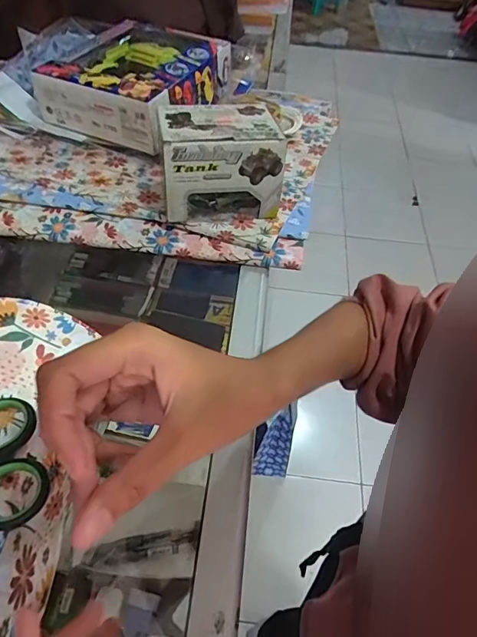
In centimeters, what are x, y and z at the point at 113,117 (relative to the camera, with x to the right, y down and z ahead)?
(-14.5, -23.3, 51.9)

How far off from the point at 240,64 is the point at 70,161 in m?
0.313

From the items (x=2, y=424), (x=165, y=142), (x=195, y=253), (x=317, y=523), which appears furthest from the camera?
(x=317, y=523)

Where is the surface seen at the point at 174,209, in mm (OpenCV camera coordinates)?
(-63, -108, 444)

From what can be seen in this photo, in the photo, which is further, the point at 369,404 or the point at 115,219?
the point at 115,219

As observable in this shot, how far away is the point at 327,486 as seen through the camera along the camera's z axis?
4.500 feet

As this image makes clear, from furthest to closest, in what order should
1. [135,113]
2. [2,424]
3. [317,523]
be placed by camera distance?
[317,523] > [135,113] > [2,424]

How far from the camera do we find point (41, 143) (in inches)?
22.08

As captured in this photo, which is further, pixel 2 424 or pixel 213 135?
pixel 213 135

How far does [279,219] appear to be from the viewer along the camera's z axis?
0.476 metres

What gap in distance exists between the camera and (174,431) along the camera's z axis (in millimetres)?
192

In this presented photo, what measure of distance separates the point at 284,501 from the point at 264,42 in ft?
3.919

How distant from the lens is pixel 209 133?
41.4 centimetres

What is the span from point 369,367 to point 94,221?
1.016ft

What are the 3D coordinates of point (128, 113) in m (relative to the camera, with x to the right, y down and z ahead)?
(-0.124, -0.232, 0.506)

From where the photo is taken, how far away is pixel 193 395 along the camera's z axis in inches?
8.04

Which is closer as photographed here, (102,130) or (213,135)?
(213,135)

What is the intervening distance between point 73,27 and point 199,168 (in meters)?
0.427

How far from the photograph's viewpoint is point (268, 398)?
9.16 inches

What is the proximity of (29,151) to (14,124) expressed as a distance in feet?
0.194

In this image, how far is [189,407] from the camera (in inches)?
7.93

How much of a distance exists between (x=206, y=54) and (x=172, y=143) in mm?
234

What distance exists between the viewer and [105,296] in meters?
0.697
